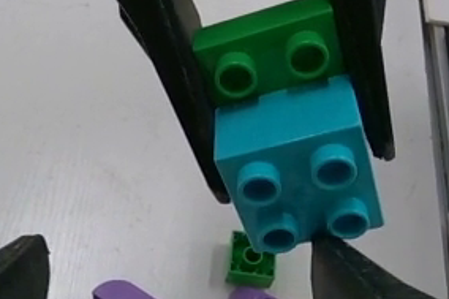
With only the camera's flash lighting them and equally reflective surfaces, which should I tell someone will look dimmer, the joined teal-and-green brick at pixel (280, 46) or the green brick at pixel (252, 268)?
The green brick
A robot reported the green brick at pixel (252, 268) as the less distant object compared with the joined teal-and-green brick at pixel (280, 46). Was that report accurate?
No
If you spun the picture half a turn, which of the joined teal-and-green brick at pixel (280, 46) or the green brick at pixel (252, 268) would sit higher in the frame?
The green brick
